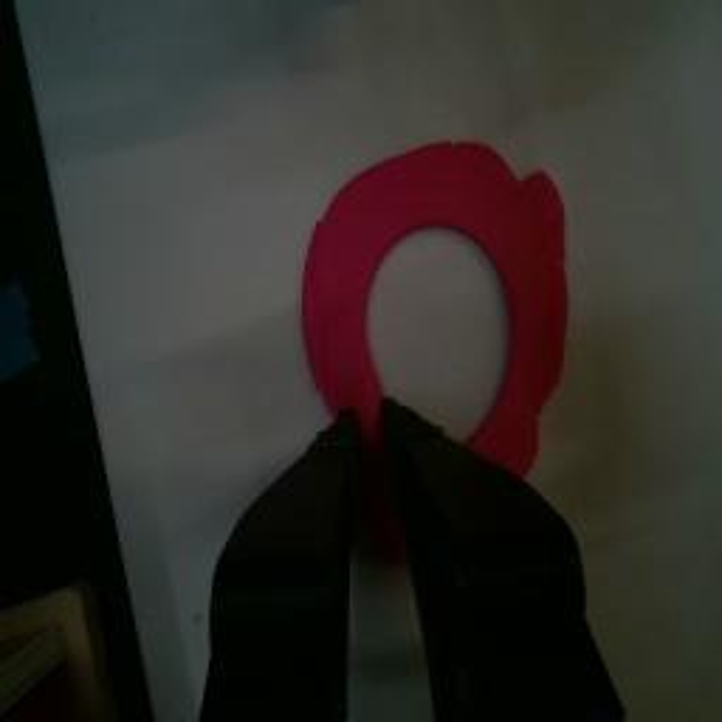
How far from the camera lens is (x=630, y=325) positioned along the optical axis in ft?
0.468

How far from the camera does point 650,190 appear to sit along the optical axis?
0.469ft

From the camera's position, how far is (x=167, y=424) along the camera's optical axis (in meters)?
0.143

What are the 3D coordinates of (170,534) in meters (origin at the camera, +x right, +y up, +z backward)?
(-0.063, -0.042, -0.143)

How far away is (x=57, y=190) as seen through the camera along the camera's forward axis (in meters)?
0.144

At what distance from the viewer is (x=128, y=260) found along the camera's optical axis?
14.4cm

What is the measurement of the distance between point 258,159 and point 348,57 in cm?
3.8

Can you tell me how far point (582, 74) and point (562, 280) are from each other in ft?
0.174

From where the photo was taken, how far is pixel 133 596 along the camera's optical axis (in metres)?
0.143

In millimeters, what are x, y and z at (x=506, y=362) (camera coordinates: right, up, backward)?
(45, 0, -137)

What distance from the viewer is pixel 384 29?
0.143 metres

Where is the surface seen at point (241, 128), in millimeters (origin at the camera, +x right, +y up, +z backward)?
(-39, 57, -143)

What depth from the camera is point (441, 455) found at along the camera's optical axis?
106 mm

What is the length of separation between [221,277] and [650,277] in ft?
0.460

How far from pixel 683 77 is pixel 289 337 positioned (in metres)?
0.144

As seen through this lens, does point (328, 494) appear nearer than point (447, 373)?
Yes

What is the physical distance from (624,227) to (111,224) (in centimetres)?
16.9

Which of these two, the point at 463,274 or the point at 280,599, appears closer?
the point at 280,599

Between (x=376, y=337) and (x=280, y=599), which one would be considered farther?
(x=376, y=337)

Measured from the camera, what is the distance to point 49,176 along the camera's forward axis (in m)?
0.144
